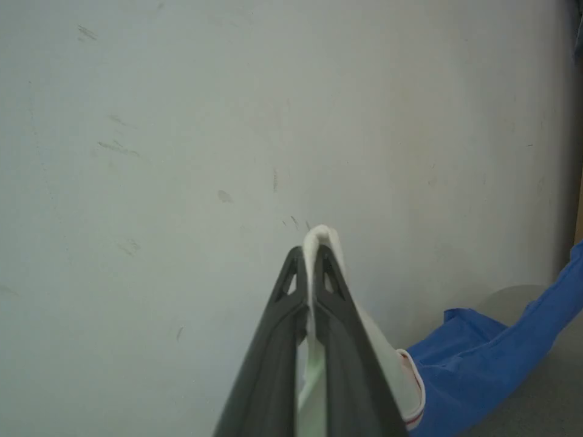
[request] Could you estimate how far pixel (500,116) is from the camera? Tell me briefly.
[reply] The depth is 52.6 cm.
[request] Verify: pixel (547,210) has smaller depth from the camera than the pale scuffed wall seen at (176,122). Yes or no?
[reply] No
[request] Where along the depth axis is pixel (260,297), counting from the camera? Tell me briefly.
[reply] 35.6 cm.
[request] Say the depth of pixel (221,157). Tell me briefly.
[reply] Estimated at 31.8 cm.
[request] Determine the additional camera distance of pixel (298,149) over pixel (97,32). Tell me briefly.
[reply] 9.6 cm.
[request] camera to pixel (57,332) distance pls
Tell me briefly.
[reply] Pixel (57,332) sits about 27.4 cm away.
